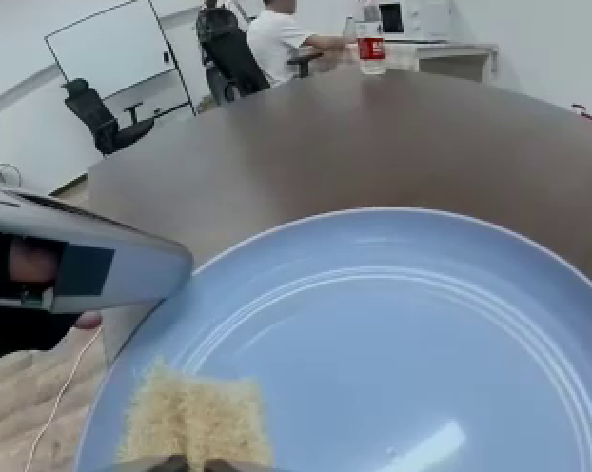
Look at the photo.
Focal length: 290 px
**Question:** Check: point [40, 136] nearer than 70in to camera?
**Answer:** No.

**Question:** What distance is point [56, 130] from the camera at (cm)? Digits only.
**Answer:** 272.6

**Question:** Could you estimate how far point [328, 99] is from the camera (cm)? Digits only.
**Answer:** 57.0

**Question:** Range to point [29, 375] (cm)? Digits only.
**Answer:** 92.7

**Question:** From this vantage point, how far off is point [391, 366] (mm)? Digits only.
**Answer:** 135

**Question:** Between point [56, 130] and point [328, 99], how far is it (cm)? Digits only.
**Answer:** 373.0

